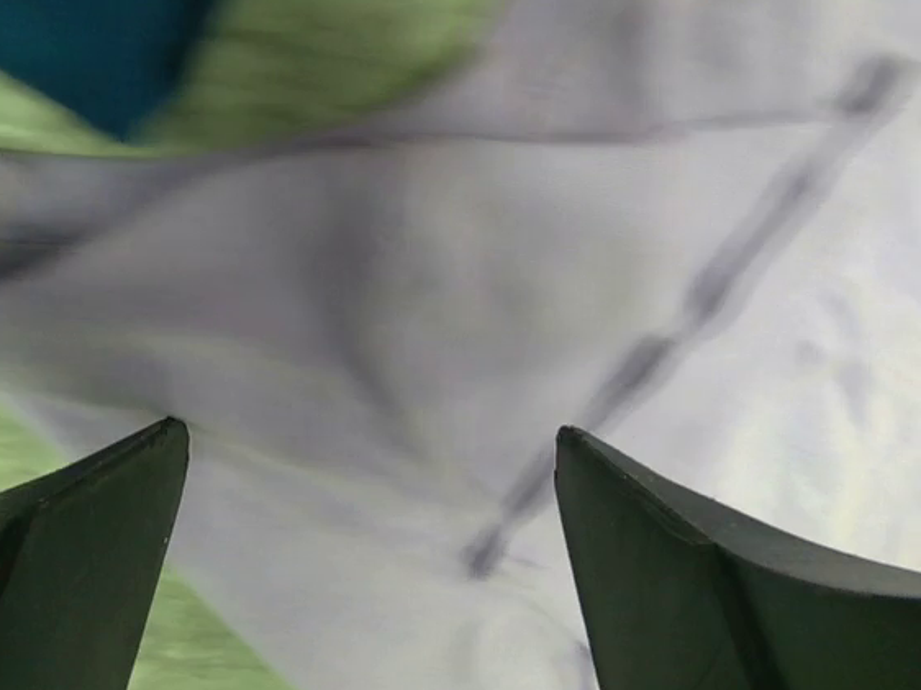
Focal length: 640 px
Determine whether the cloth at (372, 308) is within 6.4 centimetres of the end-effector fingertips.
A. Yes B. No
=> A
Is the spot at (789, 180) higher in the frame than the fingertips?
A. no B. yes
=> B
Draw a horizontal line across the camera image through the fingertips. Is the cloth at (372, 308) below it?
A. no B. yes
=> A
